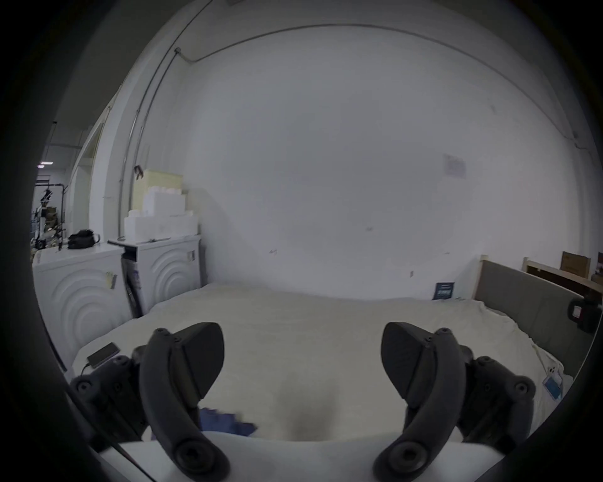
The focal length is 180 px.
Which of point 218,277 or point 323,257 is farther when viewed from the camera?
point 218,277

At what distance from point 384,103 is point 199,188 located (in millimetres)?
1643

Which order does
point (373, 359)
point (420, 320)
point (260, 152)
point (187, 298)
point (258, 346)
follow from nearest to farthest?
point (373, 359) < point (258, 346) < point (420, 320) < point (187, 298) < point (260, 152)

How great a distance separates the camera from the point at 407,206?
102.6 cm

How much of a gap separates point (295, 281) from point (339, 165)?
0.84 meters

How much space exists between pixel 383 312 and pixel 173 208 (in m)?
1.49

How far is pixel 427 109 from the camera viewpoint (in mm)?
877

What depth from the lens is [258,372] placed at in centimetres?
46.0

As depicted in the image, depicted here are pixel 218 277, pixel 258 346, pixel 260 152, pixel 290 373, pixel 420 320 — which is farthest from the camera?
pixel 218 277

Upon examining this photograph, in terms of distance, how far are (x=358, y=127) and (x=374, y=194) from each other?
0.49 m

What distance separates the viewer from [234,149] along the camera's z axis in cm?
122.8

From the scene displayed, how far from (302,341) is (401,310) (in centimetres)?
62.8

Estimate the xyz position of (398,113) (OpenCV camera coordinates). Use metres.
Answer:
(0.694, -0.927, 0.943)

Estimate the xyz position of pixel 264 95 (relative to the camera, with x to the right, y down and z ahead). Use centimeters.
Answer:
(-30.9, -120.7, 112.5)

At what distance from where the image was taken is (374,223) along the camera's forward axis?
3.561ft

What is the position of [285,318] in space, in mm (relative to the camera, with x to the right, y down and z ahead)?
(-82, 380, 824)

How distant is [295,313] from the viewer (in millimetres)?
878

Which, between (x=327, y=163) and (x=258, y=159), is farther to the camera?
(x=258, y=159)

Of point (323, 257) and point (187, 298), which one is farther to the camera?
point (323, 257)

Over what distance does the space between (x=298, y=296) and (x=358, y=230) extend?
0.58m

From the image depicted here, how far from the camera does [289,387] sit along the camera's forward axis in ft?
1.35

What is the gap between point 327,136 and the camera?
3.538 ft

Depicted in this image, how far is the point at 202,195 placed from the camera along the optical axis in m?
1.34
